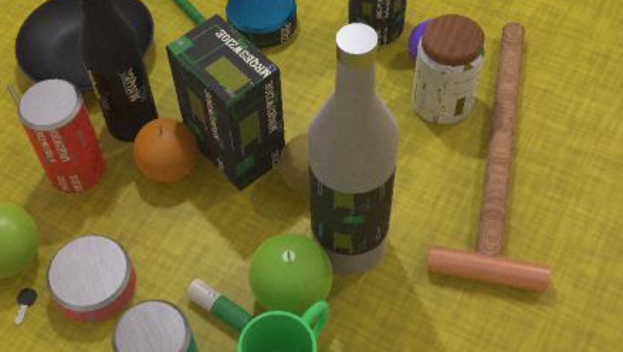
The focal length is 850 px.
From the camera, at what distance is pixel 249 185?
36.08 inches

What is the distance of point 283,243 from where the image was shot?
0.80 m

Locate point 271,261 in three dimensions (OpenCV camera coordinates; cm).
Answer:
(-3.7, 7.9, 78.6)

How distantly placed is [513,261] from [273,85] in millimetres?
283

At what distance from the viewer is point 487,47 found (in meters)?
1.02

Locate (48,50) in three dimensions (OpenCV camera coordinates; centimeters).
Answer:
(-32.3, -15.5, 102.4)

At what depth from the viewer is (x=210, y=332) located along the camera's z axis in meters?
0.82

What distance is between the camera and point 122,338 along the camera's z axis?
691 mm

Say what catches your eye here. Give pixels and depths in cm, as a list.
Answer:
- marker (182, 0): 105.7 cm
- can (63, 135): 82.9 cm
- hammer (495, 189): 88.0 cm

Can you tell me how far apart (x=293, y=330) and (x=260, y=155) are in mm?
205

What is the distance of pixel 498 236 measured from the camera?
852mm

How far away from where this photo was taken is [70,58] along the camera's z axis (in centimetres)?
101.9

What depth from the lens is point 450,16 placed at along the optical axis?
35.29 inches
